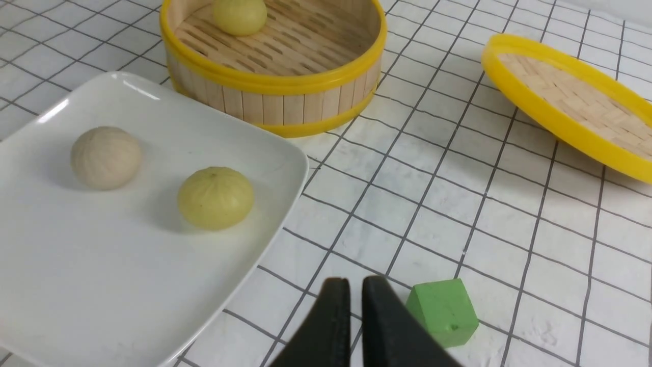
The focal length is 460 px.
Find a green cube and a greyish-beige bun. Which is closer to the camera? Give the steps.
Green cube: pixel (443, 310), depth ≈ 30.4 cm
Greyish-beige bun: pixel (106, 156), depth ≈ 35.4 cm
Depths: 30.4 < 35.4
Answer: green cube
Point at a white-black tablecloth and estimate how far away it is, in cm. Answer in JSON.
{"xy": [458, 193], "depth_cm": 42.1}
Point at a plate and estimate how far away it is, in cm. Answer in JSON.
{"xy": [156, 265], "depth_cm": 33.9}
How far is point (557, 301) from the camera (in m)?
0.356
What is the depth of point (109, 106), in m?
0.435
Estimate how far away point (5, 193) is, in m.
0.369
